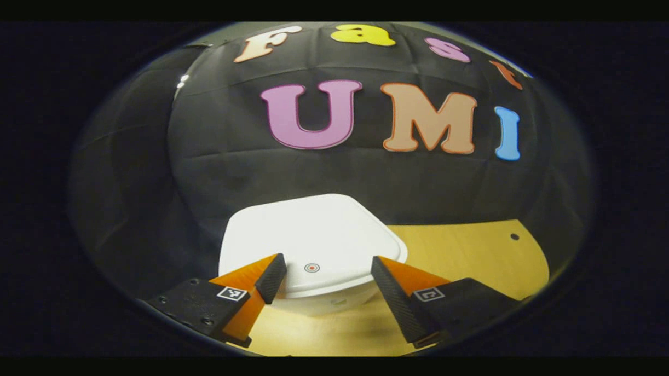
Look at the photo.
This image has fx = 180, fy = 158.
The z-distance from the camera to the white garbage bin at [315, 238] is 7.3 in.
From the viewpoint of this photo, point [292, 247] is 6.8 in away.
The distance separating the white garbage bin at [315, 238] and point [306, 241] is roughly 0.4 in.
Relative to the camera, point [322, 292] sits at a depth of 4.9 in.
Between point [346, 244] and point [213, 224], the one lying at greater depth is point [213, 224].
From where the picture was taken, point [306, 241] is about 7.1 in away.
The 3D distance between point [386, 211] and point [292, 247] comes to 21.3 in.
